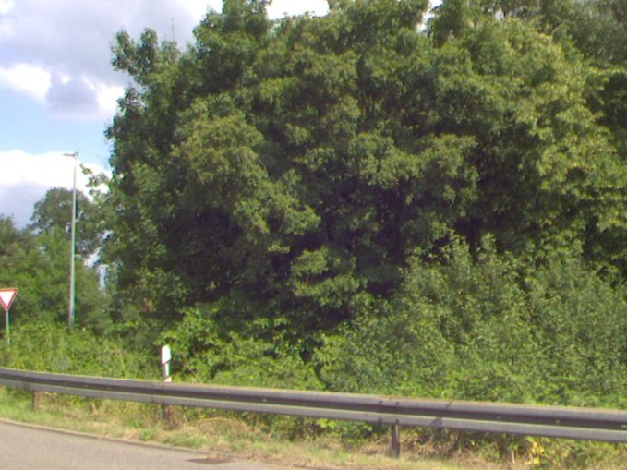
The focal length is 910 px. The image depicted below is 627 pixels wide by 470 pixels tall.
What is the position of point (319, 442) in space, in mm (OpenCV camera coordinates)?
(68, 2447, 10990)

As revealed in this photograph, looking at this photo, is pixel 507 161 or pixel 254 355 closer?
pixel 254 355

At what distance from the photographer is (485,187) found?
24.8m

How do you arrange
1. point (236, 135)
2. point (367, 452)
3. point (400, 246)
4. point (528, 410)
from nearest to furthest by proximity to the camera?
point (528, 410)
point (367, 452)
point (236, 135)
point (400, 246)

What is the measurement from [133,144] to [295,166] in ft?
25.2

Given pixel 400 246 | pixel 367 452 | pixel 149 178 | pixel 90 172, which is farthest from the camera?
pixel 90 172

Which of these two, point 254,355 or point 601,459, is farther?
point 254,355

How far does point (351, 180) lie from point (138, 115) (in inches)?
392

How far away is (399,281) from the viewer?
73.7 ft

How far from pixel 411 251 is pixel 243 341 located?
4643 millimetres

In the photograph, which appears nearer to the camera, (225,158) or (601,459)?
(601,459)

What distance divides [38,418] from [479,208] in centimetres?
1407

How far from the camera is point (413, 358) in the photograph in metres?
17.7

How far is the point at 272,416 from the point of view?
1273 cm

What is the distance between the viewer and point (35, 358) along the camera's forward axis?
58.7ft

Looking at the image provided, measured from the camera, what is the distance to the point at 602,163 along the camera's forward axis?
24.0 meters

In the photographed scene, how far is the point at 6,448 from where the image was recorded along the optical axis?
11.2 metres

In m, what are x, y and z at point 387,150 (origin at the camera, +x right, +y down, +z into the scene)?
(1.72, -1.87, 21.11)

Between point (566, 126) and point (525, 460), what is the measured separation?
47.2 ft

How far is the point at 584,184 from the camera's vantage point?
23186mm

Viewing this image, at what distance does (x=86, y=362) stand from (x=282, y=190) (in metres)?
5.92

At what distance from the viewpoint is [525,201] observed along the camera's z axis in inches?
939

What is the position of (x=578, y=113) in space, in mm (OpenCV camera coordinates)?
(6718, -2952, 23031)
